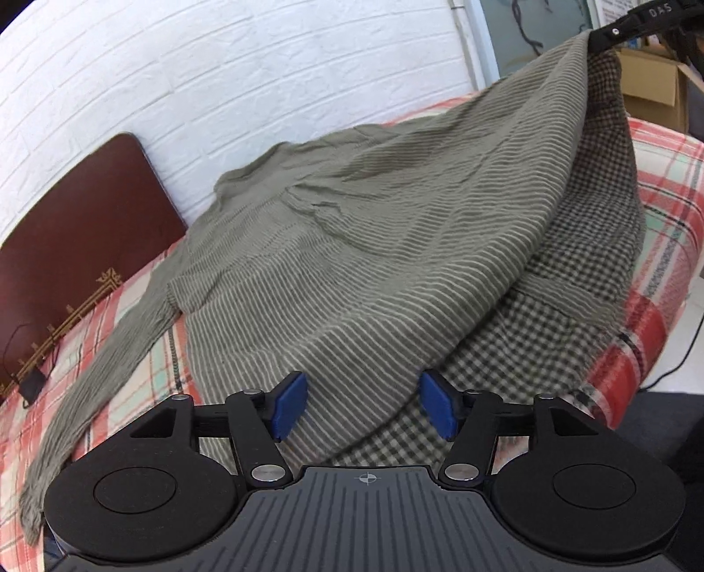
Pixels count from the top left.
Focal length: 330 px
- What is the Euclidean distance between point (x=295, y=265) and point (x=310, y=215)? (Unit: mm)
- 111 mm
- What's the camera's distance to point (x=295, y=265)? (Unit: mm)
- 288 mm
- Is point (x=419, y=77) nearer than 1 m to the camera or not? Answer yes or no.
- yes
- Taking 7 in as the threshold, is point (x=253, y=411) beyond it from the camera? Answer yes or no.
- no
